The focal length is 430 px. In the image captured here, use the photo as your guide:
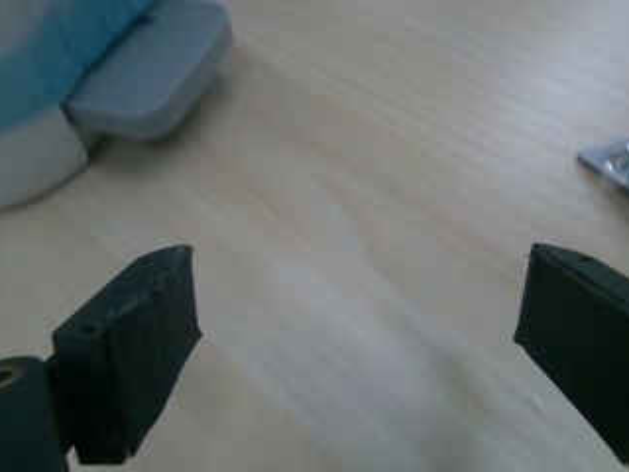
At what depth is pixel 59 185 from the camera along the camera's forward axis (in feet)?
0.527

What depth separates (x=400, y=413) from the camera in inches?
4.72

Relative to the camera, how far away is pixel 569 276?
0.076 metres

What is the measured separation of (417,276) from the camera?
0.461ft

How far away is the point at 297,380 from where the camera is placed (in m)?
0.125

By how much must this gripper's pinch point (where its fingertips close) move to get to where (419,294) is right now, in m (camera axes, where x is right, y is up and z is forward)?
(0.024, -0.012, 0.025)

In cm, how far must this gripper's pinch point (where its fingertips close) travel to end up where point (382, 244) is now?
3.7

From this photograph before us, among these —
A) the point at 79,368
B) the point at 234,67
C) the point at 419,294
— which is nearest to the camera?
the point at 79,368

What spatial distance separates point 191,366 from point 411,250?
8.0cm

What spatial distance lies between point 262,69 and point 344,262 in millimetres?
103

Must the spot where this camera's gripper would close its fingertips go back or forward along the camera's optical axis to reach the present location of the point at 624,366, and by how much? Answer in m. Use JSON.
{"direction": "back", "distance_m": 0.047}

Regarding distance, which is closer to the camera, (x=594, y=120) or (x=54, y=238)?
(x=54, y=238)

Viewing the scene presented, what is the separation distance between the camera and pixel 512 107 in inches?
7.06

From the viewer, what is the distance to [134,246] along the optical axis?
0.483 feet

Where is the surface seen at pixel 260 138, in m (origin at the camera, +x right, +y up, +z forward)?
(-0.022, 0.039, 0.171)

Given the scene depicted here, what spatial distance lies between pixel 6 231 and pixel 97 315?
4.61 inches

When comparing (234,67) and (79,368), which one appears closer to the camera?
(79,368)

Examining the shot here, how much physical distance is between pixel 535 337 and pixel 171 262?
73 mm

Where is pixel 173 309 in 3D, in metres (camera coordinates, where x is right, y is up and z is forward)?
(-0.026, -0.014, 0.079)

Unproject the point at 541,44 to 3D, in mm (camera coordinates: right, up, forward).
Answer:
(108, 91, 200)

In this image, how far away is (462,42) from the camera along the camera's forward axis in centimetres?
20.1

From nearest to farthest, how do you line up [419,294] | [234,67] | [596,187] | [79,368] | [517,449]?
[79,368] → [517,449] → [419,294] → [596,187] → [234,67]

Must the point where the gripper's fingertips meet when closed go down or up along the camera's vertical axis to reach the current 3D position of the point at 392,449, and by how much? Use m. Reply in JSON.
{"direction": "down", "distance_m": 0.051}

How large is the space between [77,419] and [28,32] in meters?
0.128

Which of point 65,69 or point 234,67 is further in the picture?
point 234,67

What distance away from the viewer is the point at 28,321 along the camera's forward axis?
0.135m

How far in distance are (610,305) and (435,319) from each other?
6.9cm
